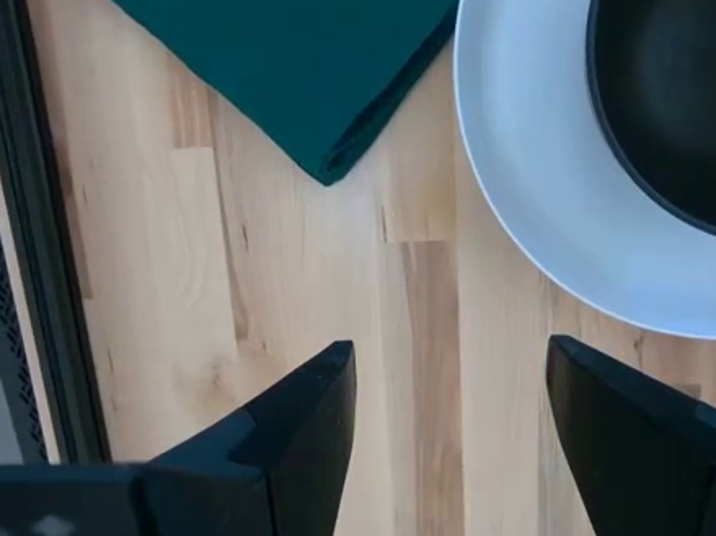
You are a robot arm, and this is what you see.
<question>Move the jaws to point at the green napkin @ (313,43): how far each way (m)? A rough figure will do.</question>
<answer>Needs 0.05 meters left and 0.07 meters up to point at the green napkin.</answer>
